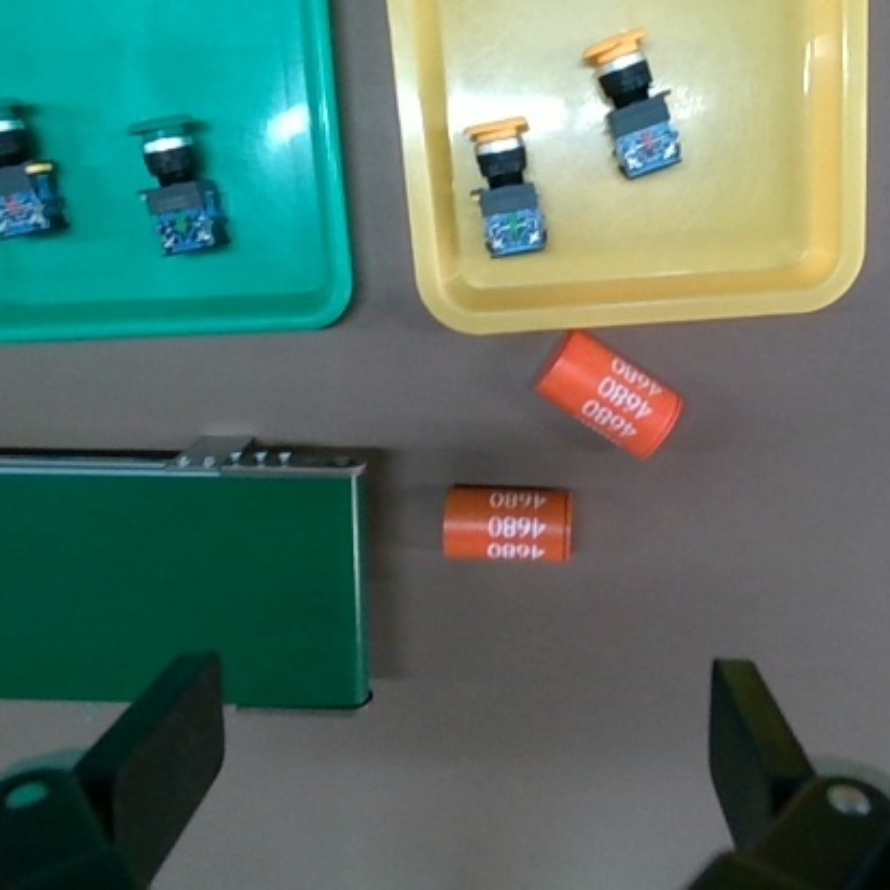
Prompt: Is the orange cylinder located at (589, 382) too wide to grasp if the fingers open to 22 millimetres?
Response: yes

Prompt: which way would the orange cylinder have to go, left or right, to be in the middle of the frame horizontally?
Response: left

